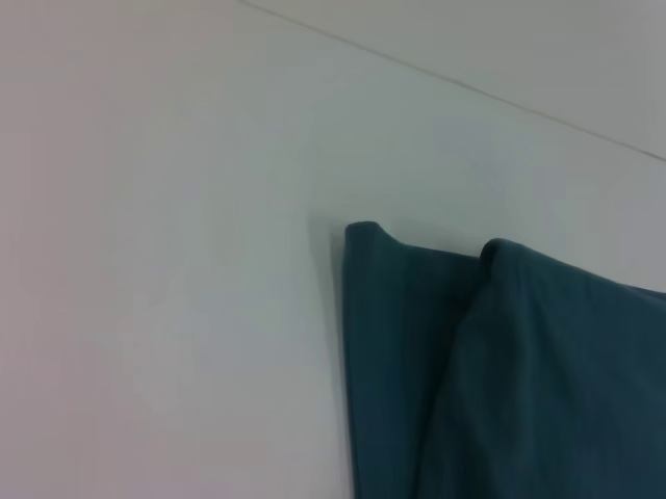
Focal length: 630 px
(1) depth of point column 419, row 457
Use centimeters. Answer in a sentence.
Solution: The camera is 22 cm from point column 419, row 457.
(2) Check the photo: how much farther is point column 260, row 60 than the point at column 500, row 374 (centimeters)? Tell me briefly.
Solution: Around 6 cm, I think.
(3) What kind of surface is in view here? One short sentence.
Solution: It's a smooth, pale surface with a thin line running across it.
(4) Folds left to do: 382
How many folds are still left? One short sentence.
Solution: There are 382 folds left to do.
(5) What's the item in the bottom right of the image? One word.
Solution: Fabric
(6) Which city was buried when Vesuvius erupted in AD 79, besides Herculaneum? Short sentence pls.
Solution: Pompeii was buried by the eruption.
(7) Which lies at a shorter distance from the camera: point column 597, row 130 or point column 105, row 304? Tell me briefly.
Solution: Should be point column 105, row 304.
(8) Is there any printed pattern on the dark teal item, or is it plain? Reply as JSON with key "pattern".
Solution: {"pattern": "plain"}
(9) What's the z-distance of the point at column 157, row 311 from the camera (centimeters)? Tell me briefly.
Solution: About 21 cm from the camera.
